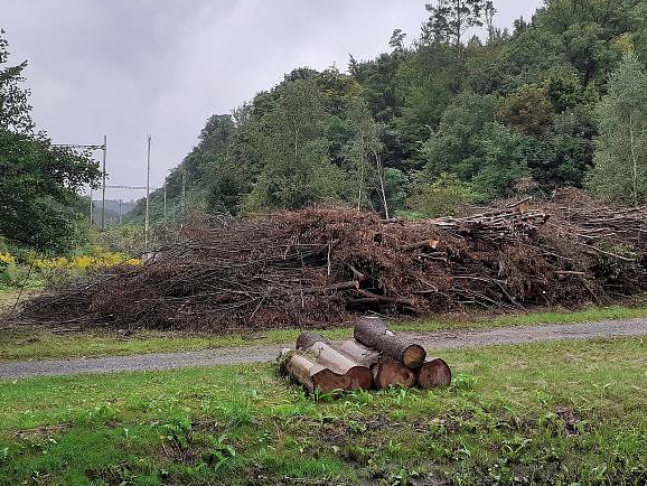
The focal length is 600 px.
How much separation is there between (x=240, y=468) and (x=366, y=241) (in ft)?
34.7

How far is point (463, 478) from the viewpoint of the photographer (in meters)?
5.96

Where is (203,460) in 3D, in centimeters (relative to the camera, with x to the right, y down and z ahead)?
(-122, 221, 603)

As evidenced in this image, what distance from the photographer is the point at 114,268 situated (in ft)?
56.7

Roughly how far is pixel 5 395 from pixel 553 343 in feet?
30.3

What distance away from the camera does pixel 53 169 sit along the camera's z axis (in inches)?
566

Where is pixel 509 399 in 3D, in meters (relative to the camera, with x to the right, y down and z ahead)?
(2.39, 2.00, 7.67)

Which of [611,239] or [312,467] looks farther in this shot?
[611,239]

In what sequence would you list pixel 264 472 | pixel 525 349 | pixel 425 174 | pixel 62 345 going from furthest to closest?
1. pixel 425 174
2. pixel 62 345
3. pixel 525 349
4. pixel 264 472

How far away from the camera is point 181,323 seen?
47.8 ft

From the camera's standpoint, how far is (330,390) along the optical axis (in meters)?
7.83

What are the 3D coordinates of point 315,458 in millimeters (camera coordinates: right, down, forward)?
(-87, 2238, 6176)

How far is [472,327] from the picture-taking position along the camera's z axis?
13670 mm

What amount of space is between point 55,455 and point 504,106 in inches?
1676

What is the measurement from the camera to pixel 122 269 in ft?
56.0

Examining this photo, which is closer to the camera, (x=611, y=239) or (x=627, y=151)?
(x=611, y=239)

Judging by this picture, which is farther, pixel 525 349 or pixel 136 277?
pixel 136 277

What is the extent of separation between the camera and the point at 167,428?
637cm

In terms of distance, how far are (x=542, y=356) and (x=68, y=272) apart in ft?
59.9

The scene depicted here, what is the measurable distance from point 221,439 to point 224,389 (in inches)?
79.9

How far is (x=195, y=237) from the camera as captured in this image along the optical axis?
17.4 meters

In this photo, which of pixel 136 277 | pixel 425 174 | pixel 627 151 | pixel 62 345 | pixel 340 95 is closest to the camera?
pixel 62 345

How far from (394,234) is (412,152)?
1393 inches
